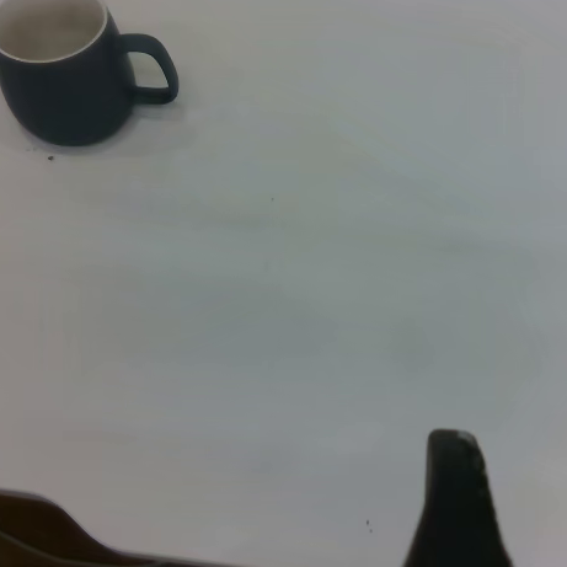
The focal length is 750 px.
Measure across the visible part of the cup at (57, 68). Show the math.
Actual size ~ 9.9 cm
Opposite edges: (5, 99), (118, 32)
Size in pixels = sqrt((118 - 5)**2 + (99 - 32)**2) = 131 px
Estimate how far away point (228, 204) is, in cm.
55.7
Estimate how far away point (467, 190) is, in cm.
56.8
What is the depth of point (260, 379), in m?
0.493
